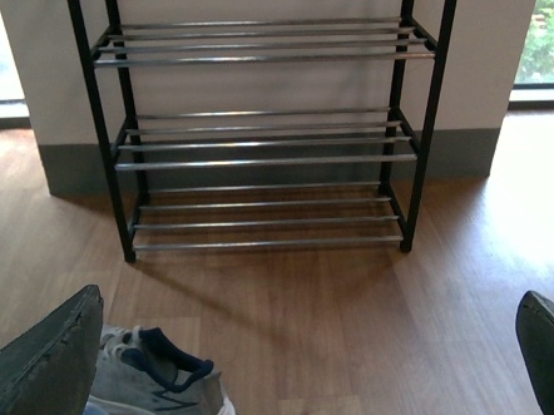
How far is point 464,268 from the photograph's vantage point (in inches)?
34.36

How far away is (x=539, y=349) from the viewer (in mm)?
93

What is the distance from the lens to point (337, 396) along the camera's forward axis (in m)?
0.667

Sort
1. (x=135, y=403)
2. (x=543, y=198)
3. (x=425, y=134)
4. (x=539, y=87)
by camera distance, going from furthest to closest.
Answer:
(x=539, y=87), (x=543, y=198), (x=425, y=134), (x=135, y=403)

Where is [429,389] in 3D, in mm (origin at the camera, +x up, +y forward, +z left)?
(-243, 677, -204)

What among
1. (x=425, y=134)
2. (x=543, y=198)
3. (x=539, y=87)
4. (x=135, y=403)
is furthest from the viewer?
(x=539, y=87)

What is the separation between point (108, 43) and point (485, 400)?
2.498 ft

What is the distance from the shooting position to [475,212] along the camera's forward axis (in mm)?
1020

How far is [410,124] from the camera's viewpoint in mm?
1059

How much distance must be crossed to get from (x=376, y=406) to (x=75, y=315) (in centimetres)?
63.8

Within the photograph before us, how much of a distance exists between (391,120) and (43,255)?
2.349ft

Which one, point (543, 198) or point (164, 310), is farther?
point (543, 198)

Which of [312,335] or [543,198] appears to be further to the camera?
[543,198]

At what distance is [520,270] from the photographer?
87.1cm

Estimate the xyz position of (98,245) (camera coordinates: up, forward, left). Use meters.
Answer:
(-0.069, 0.919, 0.330)

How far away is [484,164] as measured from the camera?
1128 mm

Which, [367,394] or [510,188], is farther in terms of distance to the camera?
[510,188]

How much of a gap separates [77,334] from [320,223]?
0.897m

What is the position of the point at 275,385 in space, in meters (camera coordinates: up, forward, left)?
(-0.240, 0.681, 0.003)

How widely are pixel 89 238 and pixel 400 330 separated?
1.898 ft

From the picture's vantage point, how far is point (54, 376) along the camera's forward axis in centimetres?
8.0

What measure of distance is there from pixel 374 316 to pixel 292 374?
16.6 cm

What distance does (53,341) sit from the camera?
0.080 metres
